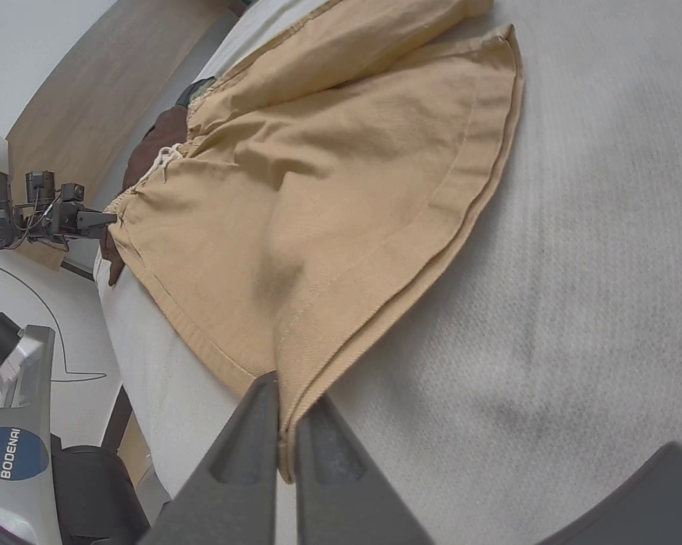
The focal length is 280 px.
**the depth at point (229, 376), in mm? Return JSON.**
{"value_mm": 160}

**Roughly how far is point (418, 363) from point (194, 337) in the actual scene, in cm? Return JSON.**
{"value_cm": 15.5}

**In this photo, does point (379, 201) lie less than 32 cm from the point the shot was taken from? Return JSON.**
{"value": true}

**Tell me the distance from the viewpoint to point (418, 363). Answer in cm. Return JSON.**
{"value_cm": 11.0}

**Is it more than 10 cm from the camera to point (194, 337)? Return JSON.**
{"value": true}

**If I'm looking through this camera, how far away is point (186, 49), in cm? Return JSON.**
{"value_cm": 81.2}

